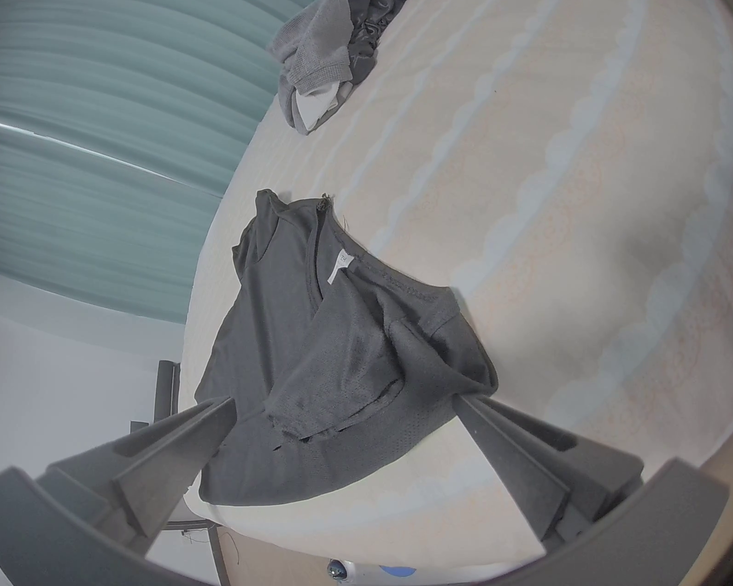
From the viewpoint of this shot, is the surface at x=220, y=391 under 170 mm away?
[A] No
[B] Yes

[A] No

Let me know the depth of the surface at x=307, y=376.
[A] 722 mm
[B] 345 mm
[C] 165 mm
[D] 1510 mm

[C] 165 mm

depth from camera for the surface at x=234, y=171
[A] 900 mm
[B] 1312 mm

[B] 1312 mm

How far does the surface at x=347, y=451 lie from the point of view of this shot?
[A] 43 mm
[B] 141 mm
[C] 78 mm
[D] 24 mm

[B] 141 mm

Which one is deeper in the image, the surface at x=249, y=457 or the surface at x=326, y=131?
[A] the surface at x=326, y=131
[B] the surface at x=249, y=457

[A] the surface at x=326, y=131

